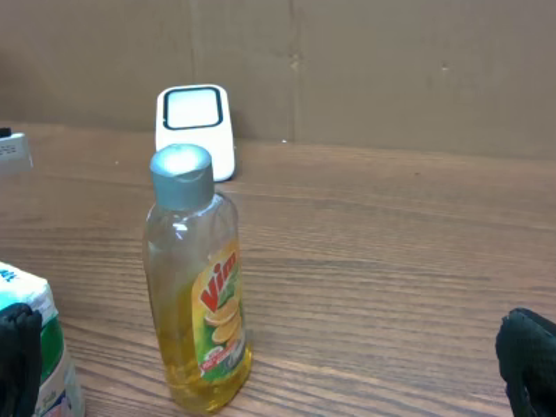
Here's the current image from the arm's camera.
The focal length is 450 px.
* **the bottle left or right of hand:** left
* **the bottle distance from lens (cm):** 23.4
